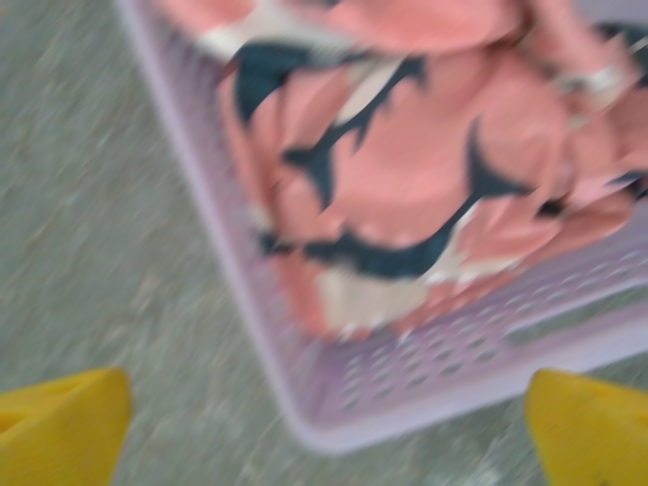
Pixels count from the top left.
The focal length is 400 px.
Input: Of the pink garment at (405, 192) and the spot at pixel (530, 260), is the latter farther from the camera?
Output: yes
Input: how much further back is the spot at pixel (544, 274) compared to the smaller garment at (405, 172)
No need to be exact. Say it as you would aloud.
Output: five centimetres
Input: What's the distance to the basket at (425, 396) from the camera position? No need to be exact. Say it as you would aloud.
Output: fifteen centimetres
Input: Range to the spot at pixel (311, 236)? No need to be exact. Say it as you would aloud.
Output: eighteen centimetres
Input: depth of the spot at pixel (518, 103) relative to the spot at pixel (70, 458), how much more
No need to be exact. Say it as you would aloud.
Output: nine centimetres
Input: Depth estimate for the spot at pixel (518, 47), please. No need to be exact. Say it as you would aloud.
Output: seventeen centimetres
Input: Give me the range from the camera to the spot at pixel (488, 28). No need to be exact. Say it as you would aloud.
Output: sixteen centimetres
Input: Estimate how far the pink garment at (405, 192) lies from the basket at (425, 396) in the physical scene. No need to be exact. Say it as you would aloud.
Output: eight centimetres
